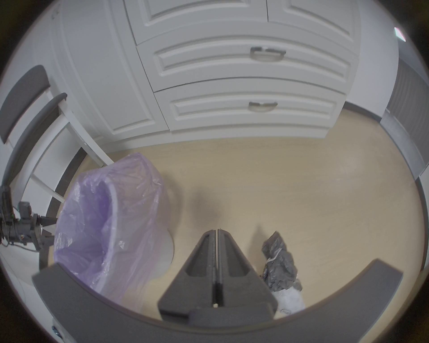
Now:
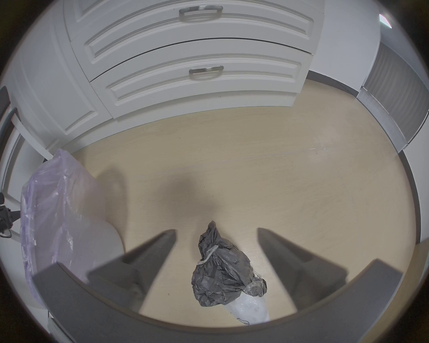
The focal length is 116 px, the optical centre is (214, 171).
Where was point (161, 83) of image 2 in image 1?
[222, 108]
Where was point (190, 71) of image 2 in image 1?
[250, 103]
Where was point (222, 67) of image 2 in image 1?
[276, 103]
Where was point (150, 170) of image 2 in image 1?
[207, 184]
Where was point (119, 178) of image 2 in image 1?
[174, 187]
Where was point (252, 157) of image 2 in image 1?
[294, 184]
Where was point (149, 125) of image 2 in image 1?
[201, 142]
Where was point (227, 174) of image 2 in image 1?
[275, 196]
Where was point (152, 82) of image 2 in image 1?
[215, 107]
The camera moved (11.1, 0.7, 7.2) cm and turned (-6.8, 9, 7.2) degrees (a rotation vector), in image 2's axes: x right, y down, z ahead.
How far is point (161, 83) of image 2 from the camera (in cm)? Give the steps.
In image 1: (222, 108)
Lens distortion: too large to triangulate
Depth ~ 30.0 cm
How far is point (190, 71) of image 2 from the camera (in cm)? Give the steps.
In image 1: (250, 103)
Lens distortion: too large to triangulate
Depth ~ 28.6 cm
